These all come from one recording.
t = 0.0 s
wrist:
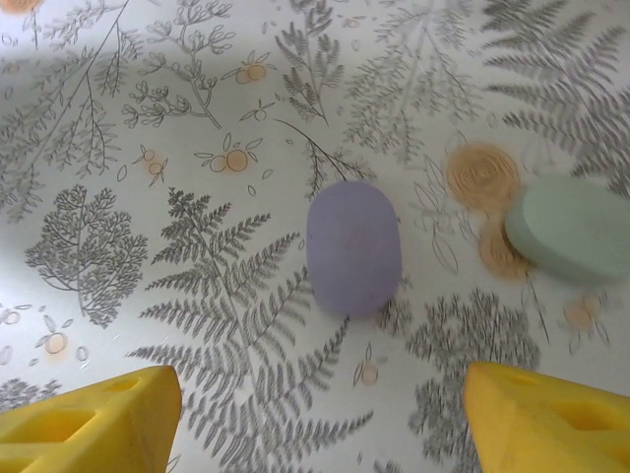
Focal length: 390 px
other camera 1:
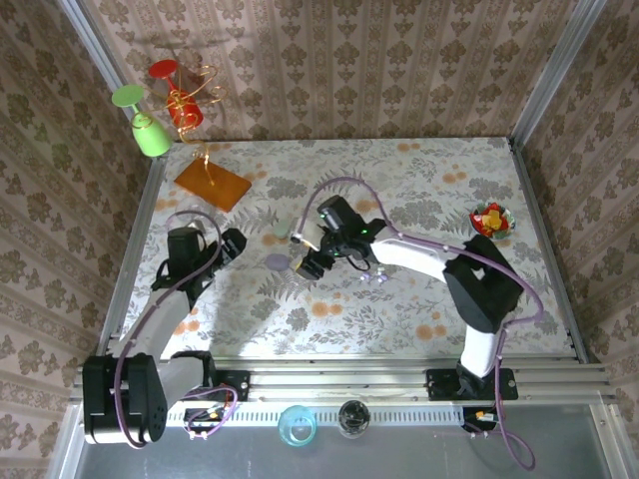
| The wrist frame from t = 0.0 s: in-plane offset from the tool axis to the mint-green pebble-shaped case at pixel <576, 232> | 112 millimetres right; 3 millimetres up. |
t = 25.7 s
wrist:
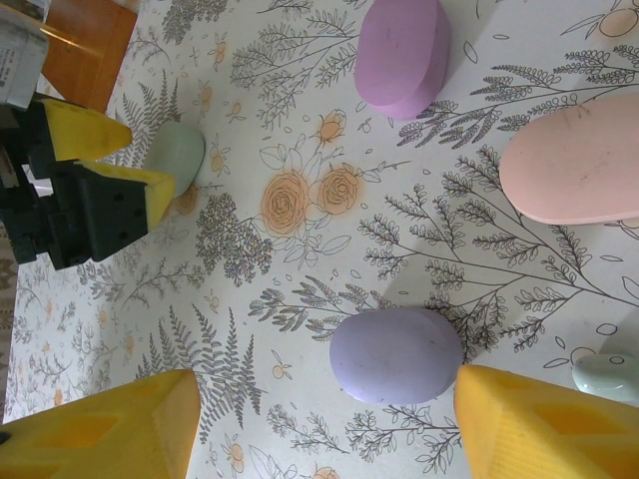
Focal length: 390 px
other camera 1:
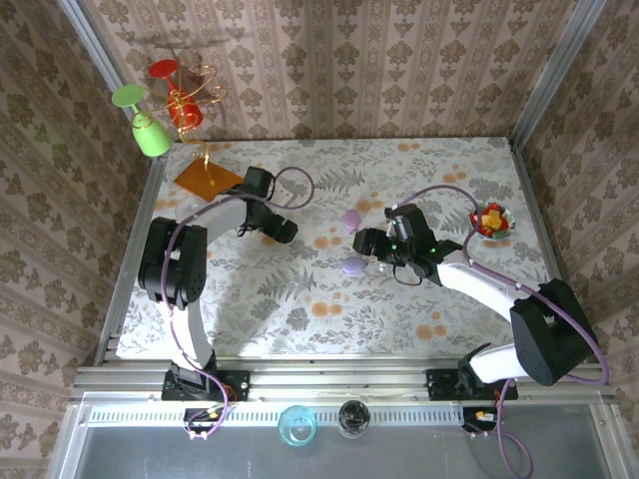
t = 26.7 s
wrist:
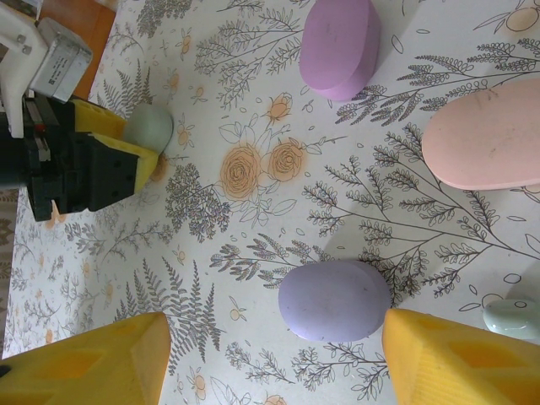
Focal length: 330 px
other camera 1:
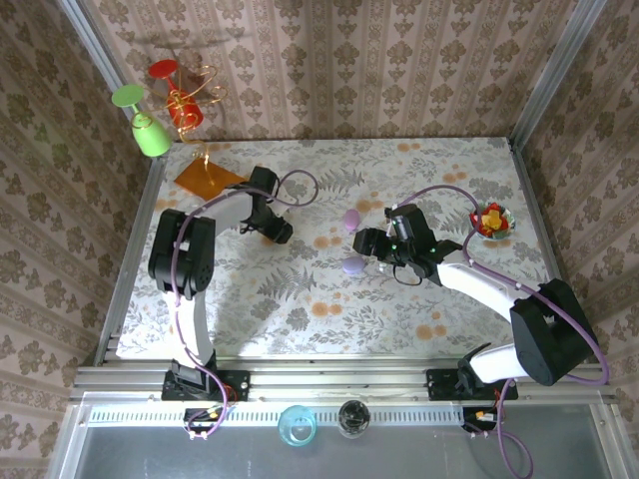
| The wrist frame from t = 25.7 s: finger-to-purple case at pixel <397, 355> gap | 77 millimetres. |
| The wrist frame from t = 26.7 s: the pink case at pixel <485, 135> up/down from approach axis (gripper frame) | 41 millimetres up. |
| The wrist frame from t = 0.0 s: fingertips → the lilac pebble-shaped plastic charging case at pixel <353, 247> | 77 millimetres. |
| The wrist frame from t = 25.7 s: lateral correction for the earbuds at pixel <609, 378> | Right. |
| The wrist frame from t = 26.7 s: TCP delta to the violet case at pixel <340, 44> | 36 millimetres right; 74 millimetres up; 124 millimetres forward. |
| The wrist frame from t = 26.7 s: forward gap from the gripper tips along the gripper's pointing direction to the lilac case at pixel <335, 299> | 58 millimetres. |
